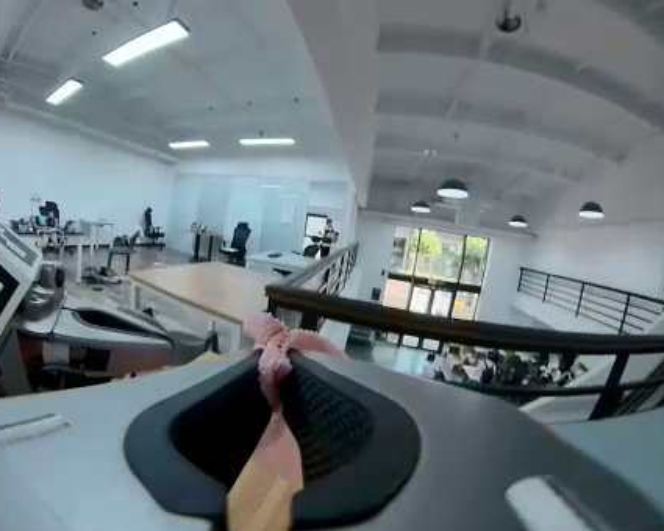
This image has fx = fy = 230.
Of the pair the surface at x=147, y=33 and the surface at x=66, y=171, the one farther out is the surface at x=66, y=171.
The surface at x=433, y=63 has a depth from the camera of 268 cm.
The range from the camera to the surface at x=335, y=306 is 85 cm.
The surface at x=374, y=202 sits 734 cm from the camera.
